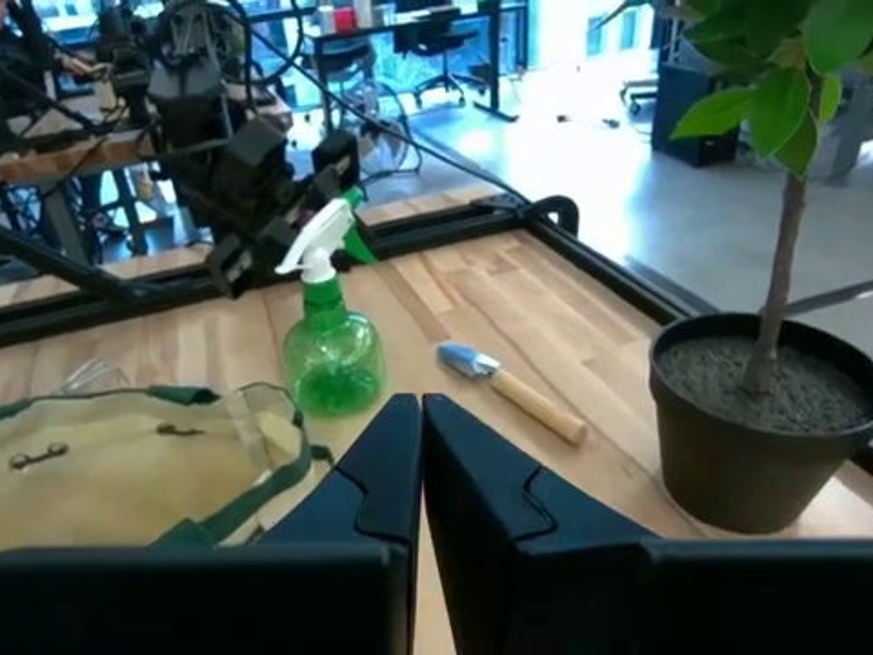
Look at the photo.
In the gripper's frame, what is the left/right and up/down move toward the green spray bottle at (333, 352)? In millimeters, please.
Left by 44 millimeters, then down by 137 millimeters

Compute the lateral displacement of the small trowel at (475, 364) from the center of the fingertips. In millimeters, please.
Right by 78 millimeters

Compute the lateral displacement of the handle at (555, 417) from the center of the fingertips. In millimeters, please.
Right by 127 millimeters

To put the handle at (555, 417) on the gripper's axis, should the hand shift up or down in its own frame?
Down

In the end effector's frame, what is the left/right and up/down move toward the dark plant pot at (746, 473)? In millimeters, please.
Right by 195 millimeters, then down by 136 millimeters

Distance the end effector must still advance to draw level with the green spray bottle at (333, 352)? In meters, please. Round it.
0.35 meters

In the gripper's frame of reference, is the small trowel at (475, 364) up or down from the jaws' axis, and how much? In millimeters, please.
Down by 160 millimeters

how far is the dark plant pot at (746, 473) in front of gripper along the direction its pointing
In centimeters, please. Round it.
18 centimeters

